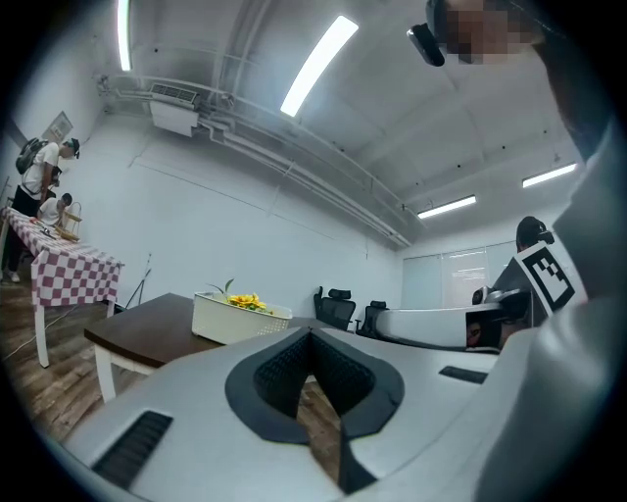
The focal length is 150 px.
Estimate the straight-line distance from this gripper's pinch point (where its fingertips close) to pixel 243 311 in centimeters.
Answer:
39.4

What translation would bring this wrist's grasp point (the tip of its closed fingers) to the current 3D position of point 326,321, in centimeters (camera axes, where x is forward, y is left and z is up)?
(179.7, -17.8, -91.4)

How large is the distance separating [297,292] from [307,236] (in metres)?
0.97

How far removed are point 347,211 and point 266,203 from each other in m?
1.50

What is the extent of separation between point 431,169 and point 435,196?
0.79 meters

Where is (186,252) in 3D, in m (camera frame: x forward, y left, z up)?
(1.616, 1.676, -0.027)

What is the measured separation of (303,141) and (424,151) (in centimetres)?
231.9

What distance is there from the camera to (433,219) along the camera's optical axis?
3.32 meters

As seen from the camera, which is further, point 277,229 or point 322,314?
point 277,229

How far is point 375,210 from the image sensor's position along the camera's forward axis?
11.393 feet

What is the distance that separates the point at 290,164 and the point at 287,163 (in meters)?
0.05

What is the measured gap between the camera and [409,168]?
8.382ft

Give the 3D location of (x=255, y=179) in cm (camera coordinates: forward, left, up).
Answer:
(225.6, 97.0, 118.5)

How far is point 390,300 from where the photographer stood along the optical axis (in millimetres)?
3535

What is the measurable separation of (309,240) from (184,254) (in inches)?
75.67

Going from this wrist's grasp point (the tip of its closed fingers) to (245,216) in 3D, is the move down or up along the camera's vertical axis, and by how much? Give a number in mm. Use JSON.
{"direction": "up", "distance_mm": 574}

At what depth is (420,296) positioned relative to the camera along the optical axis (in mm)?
3093

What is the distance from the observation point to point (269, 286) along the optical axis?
212.4 centimetres

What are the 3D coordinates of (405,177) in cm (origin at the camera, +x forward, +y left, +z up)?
(283.3, -207.4, 163.8)

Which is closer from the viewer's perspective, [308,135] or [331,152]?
[308,135]

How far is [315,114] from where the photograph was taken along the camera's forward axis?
1941 mm

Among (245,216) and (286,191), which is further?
(286,191)

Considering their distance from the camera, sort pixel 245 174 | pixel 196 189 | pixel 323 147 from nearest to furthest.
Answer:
pixel 196 189 → pixel 245 174 → pixel 323 147

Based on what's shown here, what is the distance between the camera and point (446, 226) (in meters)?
2.99

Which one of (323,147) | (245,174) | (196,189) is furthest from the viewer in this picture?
(323,147)

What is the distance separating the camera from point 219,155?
1980mm

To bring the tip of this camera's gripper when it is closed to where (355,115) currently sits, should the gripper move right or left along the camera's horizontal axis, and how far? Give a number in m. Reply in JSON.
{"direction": "right", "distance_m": 0.672}
